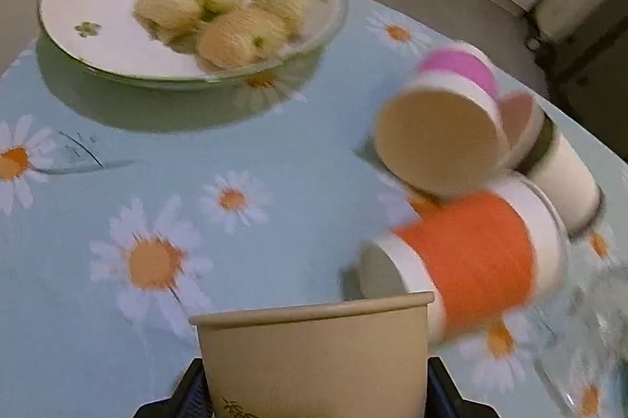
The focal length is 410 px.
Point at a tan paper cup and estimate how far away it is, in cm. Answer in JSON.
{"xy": [315, 390], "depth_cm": 8.7}
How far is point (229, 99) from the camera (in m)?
0.230
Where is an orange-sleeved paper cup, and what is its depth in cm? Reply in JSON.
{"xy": [492, 252], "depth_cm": 17.5}
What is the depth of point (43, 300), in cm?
16.7
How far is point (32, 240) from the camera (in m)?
0.172
